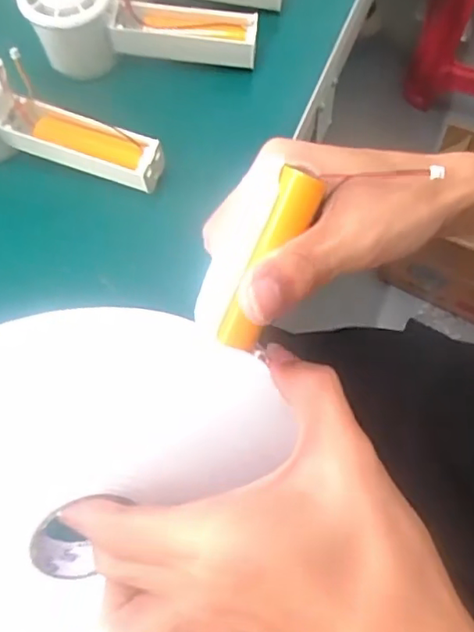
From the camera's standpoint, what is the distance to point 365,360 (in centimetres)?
40.4

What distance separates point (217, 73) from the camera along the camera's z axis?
388 millimetres

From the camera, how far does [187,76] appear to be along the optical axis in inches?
15.42

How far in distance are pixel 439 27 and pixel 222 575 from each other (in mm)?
1060

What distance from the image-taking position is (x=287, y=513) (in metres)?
0.20

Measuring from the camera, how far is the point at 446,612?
197 millimetres

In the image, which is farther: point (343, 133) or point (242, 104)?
point (343, 133)

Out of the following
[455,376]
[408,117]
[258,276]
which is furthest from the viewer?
[408,117]

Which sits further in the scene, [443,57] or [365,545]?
[443,57]

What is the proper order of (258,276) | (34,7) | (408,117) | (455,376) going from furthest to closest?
1. (408,117)
2. (455,376)
3. (34,7)
4. (258,276)

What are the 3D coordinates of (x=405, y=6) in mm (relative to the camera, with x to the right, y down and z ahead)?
(388, -714, 1185)

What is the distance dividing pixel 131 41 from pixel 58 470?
0.28 m

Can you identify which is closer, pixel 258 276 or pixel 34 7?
pixel 258 276

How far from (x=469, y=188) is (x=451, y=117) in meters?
1.09

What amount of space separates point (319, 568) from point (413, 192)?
142 mm

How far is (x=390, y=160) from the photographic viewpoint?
0.775 feet

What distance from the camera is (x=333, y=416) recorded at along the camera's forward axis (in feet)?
0.70

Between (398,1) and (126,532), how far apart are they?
128.7 cm

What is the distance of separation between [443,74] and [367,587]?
112.5cm

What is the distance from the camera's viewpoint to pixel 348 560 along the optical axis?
19.8 cm

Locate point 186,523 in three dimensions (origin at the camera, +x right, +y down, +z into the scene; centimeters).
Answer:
(-1.6, 6.8, 20.6)

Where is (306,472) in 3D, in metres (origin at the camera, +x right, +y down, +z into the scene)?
(0.025, 0.053, 0.209)

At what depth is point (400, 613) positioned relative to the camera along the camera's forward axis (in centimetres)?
19.5
